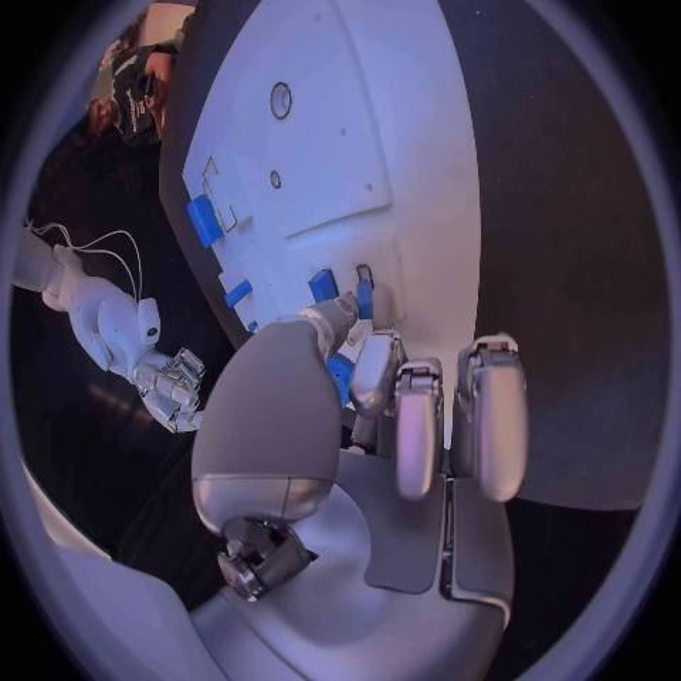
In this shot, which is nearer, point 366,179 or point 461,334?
point 366,179

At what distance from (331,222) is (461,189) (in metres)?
0.096

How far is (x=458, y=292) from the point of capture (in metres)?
0.121

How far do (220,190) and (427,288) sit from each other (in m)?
0.221

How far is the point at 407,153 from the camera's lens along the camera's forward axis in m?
0.091

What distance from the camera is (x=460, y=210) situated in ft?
0.307

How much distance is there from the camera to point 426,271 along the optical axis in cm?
12.7

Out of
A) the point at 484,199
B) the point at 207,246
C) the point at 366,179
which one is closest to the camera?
the point at 484,199

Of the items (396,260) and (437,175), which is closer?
(437,175)

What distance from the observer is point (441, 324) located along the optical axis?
14.3cm

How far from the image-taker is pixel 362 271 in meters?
0.148

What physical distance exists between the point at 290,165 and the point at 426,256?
0.383 feet

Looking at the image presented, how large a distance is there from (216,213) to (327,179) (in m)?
0.177

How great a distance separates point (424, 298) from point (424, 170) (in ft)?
0.241

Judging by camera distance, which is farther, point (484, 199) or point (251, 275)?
point (251, 275)

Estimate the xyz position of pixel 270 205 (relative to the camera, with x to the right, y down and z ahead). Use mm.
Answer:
(-69, -102, 157)

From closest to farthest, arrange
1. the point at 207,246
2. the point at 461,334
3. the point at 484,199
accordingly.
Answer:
the point at 484,199 < the point at 461,334 < the point at 207,246

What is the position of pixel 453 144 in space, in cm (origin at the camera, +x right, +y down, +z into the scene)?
(6.0, -8.7, 7.5)

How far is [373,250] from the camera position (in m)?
0.136

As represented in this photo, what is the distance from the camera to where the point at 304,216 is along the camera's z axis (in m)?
0.144

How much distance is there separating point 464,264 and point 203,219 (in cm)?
29.3

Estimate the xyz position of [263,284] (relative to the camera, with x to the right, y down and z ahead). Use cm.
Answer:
(-10.7, -6.0, 23.9)

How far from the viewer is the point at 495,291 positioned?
0.106 metres
